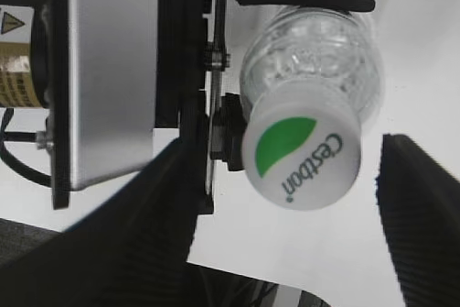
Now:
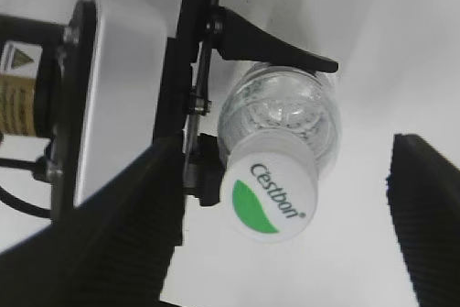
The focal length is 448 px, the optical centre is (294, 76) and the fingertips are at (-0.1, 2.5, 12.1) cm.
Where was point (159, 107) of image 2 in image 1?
[161, 63]
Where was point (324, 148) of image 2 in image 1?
[366, 98]
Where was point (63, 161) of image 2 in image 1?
[53, 132]
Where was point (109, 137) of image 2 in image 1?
[102, 101]
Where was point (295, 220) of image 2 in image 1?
[334, 186]
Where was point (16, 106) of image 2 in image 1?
[13, 76]
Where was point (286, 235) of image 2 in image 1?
[324, 201]
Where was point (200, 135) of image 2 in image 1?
[225, 95]
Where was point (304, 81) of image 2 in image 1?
[337, 22]
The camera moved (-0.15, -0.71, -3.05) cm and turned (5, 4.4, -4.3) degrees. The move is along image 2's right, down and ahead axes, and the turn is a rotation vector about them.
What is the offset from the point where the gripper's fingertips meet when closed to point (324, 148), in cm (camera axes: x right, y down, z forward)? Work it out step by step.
In image 1: (366, 98)
Lens distortion: small
Corrected for the turn = (366, 98) rotated by (-5, -4.4, 4.3) degrees = (328, 141)
Shift in y = 141 - 148 = -7 px, too small to triangulate
Depth by eye ≈ 21.4 cm
Right of the camera = (x - centre x) * depth / focal length = (324 - 294) * 21.4 / 448 = 1.4 cm
Down from the camera = (y - centre y) * depth / focal length = (148 - 76) * 21.4 / 448 = 3.4 cm
Offset = (right, down, depth) - fingertips = (1.4, 3.4, 21.4) - (-0.1, 2.5, 12.1) = (1.5, 0.9, 9.3) cm
Between the fingers? no
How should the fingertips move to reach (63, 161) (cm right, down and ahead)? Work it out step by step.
In image 1: (53, 132)
Lens distortion: small
Corrected for the turn = (53, 132) rotated by (-5, -4.4, 4.3) degrees = (-2, 155)
Shift in x = -2 - 63 = -65 px
Pixels from centre = -2 - 294 = -296 px
Depth = (focal length * move right - pixels from centre * move ahead) / shift = (448 * (-0.15) - (-296) * (-3.05)) / (-65) = (-67.2 - 902.8) / (-65) = -970 / (-65) = 14.9 cm
Right of the camera = (x - centre x) * depth / focal length = (63 - 294) * 14.9 / 448 = -7.7 cm
Down from the camera = (y - centre y) * depth / focal length = (161 - 76) * 14.9 / 448 = 2.8 cm
Offset = (right, down, depth) - fingertips = (-7.7, 2.8, 14.9) - (-0.1, 2.5, 12.1) = (-7.6, 0.3, 2.8) cm
Between the fingers? no
